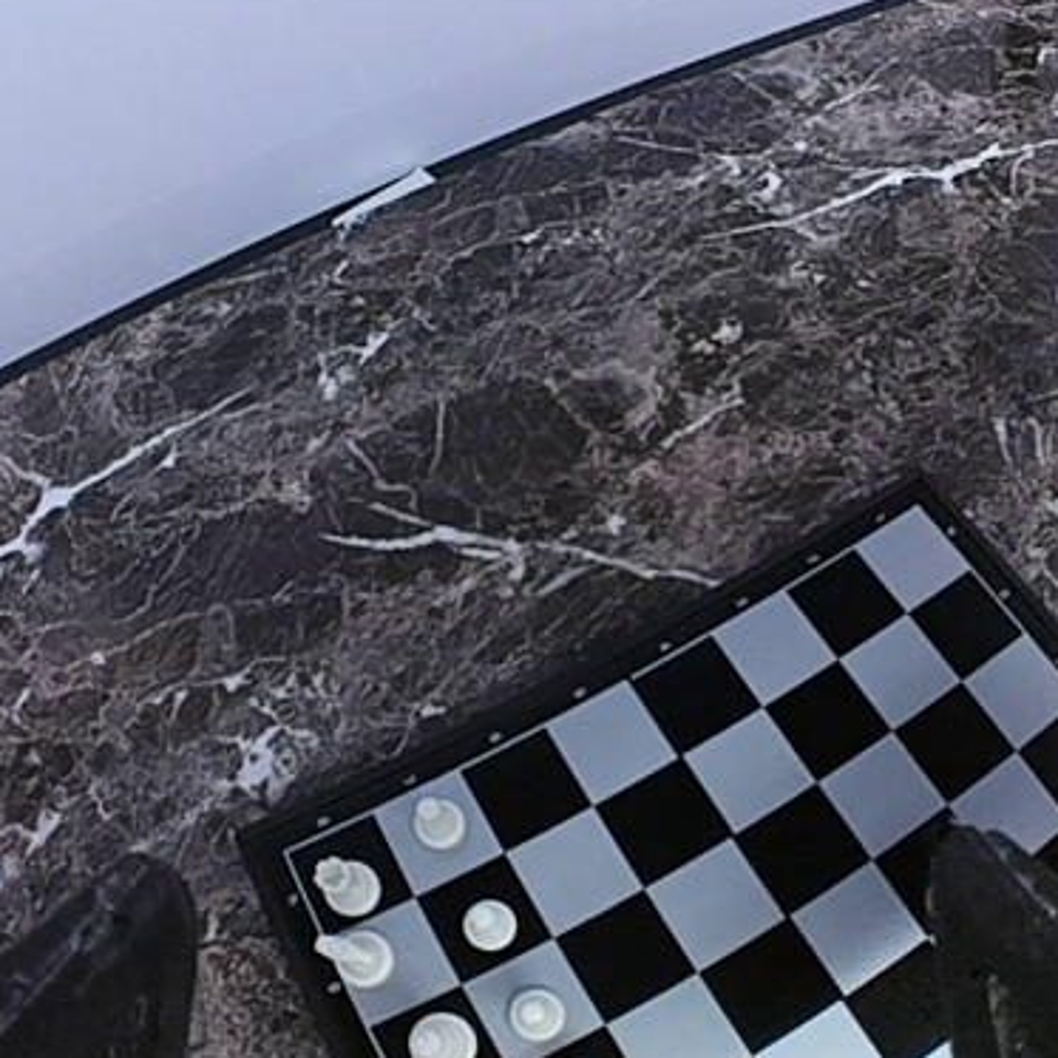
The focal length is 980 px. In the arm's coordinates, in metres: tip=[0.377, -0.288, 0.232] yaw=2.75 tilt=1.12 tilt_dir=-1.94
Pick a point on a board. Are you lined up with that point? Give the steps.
Board: at (710, 815)
Going straight down, the gripper lands at: (590, 1015)
Offset right in the image: about 0.039 m
Offset up in the image: about 0.063 m
Image right, in the arm's axes = (cos(yaw), sin(yaw)) = (cos(2.75), sin(2.75)) = (-0.924, 0.382)
Image up, in the arm's axes = (-sin(yaw), cos(yaw)) = (-0.382, -0.924)
Move = offset right * image right + offset up * image up = 0.039 * (-0.924, 0.382) + 0.063 * (-0.382, -0.924) = (-0.060, -0.043) m
Target = tip + move = (0.377, -0.288) + (-0.060, -0.043) = (0.317, -0.331) m
Distance to move = sqrt((-0.060)^2 + (-0.043)^2) = 0.074 m
Lined up (within 0.02 m)? 0.074 >= 0.02, so no
